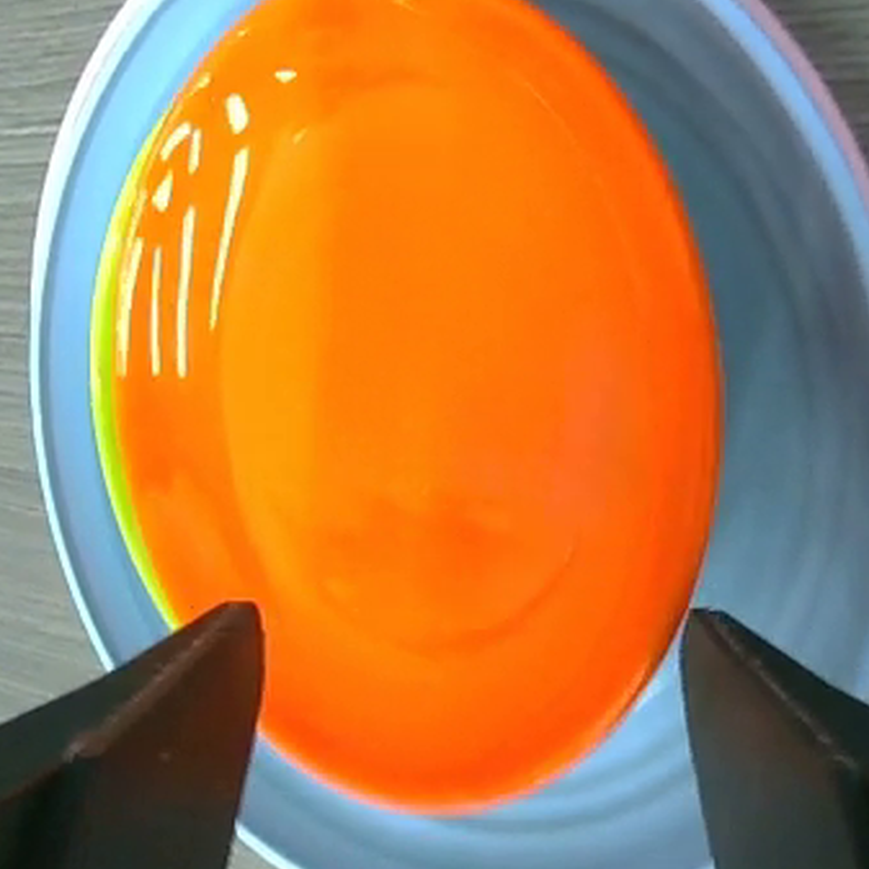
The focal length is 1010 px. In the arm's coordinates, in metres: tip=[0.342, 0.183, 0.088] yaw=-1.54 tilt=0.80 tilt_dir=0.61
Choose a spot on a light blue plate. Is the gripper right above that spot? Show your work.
Light blue plate: pixel (599, 854)
Spot straight below the gripper: (568, 566)
Gap right in the image: about 0.005 m
Gap up in the image: about -0.059 m
Image right, in the arm's axes = (cos(yaw), sin(yaw)) = (cos(-1.54), sin(-1.54)) = (0.031, -1.000)
Image up, in the arm's axes = (-sin(yaw), cos(yaw)) = (1.000, 0.031)
Move = gap right * image right + gap up * image up = 0.005 * (0.031, -1.000) + (-0.059) * (1.000, 0.031) = (-0.059, -0.007) m
New position = tip + move = (0.342, 0.183) + (-0.059, -0.007) = (0.283, 0.176) m
Length of the move = sqrt((-0.059)^2 + (-0.007)^2) = 0.059 m
Lined up (within 0.02 m)? 0.059 >= 0.02, so no
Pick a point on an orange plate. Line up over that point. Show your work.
Orange plate: pixel (406, 357)
Spot straight below the gripper: (568, 566)
Gap right in the image: about -0.036 m
Gap up in the image: about 0.035 m
Image right, in the arm's axes = (cos(yaw), sin(yaw)) = (cos(-1.54), sin(-1.54)) = (0.031, -1.000)
Image up, in the arm's axes = (-sin(yaw), cos(yaw)) = (1.000, 0.031)
Move = gap right * image right + gap up * image up = -0.036 * (0.031, -1.000) + 0.035 * (1.000, 0.031) = (0.034, 0.037) m
New position = tip + move = (0.342, 0.183) + (0.034, 0.037) = (0.376, 0.220) m
Length of the move = sqrt(0.034^2 + 0.037^2) = 0.050 m
Already lined up (within 0.02 m)? 0.050 >= 0.02, so no
